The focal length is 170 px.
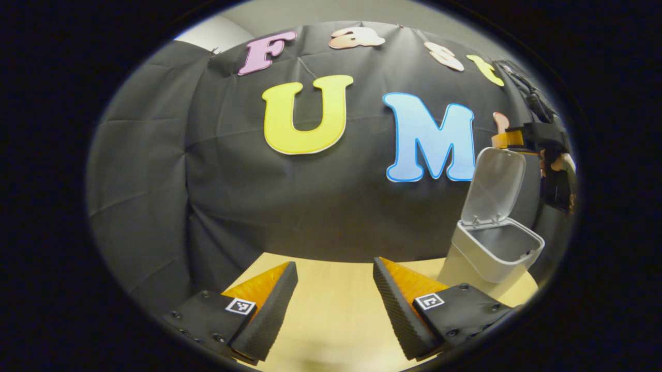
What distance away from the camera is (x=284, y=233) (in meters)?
0.601

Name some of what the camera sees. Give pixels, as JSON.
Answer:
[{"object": "table", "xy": [336, 320]}]

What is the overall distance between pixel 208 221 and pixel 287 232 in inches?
17.70

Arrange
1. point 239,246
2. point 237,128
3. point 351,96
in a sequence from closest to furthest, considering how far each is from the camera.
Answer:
point 351,96
point 237,128
point 239,246

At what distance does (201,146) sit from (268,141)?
0.406 m

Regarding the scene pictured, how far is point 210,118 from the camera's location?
1.872 ft

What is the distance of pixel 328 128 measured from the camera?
51.6 centimetres

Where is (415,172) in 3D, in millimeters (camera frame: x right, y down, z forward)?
(276, -64, 488)

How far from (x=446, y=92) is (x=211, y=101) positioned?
1.087 m

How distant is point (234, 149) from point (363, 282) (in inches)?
29.86

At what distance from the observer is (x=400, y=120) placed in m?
0.469

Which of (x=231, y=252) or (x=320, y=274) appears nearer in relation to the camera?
(x=320, y=274)

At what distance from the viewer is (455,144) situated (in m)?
0.445

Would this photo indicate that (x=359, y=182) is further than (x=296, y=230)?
No

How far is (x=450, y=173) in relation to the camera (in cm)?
46.6

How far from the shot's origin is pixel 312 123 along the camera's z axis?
1.717 feet

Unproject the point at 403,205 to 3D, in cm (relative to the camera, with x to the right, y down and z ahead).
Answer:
(24.4, 6.1, 51.6)

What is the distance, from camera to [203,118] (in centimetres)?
57.6
